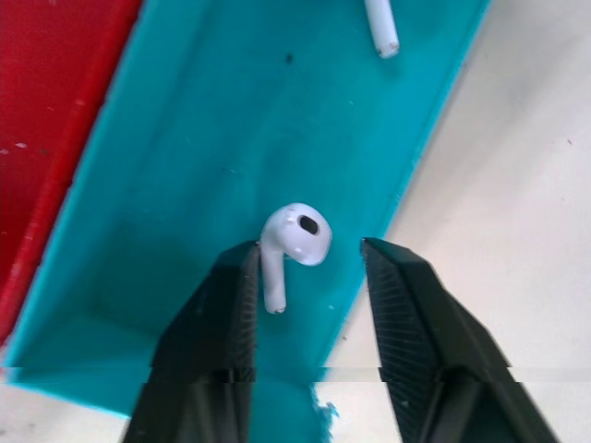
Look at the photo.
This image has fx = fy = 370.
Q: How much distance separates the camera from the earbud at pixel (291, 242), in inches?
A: 3.9
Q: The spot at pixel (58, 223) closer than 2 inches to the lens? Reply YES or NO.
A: NO
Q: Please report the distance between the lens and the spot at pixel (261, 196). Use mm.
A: 116
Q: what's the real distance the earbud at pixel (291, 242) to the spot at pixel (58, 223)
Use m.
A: 0.054
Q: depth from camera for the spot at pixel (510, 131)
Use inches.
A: 5.2
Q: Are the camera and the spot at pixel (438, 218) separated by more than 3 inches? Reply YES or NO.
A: YES
